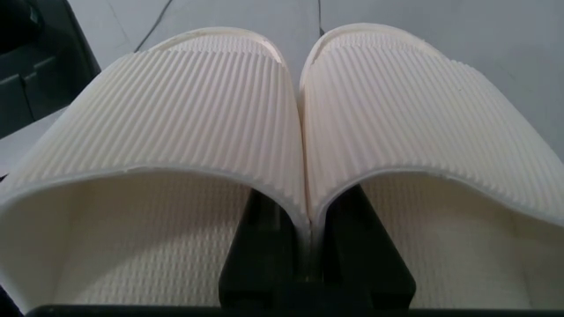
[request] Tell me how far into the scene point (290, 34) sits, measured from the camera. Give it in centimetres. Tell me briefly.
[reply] Looking through the camera, point (290, 34) is about 45.6 cm away.
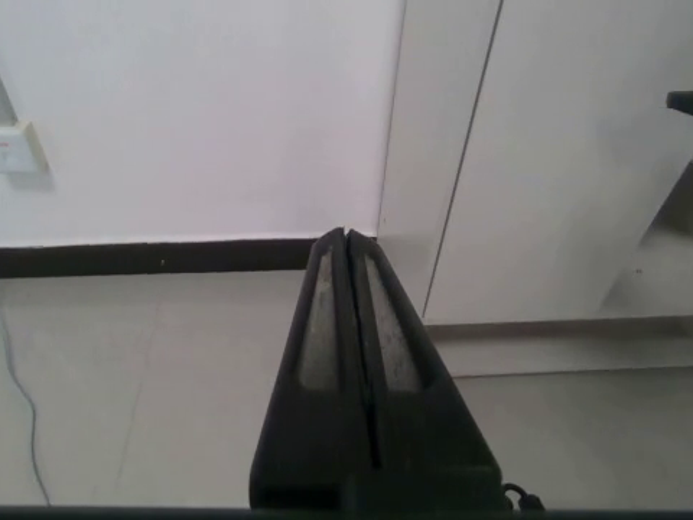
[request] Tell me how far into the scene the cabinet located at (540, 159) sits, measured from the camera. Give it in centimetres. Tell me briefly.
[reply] Looking through the camera, the cabinet located at (540, 159) is about 42.4 cm away.
